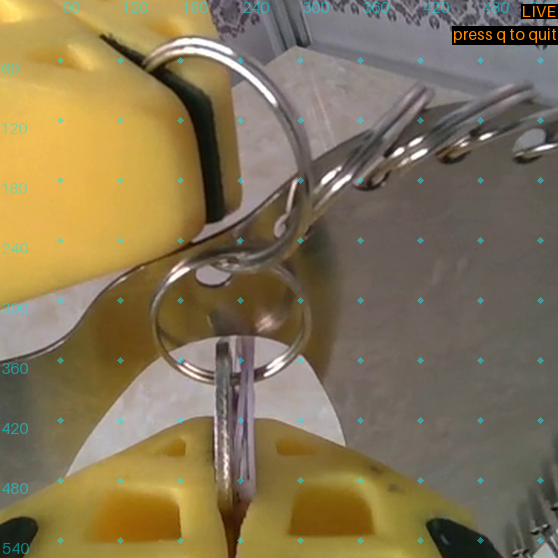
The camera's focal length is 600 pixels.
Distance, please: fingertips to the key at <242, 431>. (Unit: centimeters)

2.1 cm.

